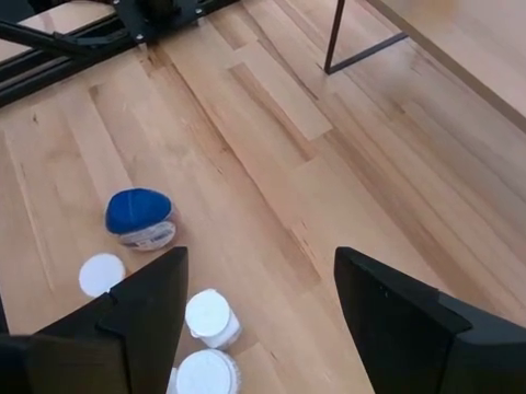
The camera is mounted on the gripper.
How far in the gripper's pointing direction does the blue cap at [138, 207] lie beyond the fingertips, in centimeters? Looking down the gripper's axis, the fingertips are behind the blue cap at [138, 207] by 23.1 centimeters.
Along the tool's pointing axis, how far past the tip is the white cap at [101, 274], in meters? Only counting the approach direction, the white cap at [101, 274] is forward of the fingertip plane by 0.208 meters.
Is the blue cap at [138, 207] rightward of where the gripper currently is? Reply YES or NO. NO.
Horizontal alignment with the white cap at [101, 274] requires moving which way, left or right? To bring the tool in line with the white cap at [101, 274], nudge it left.
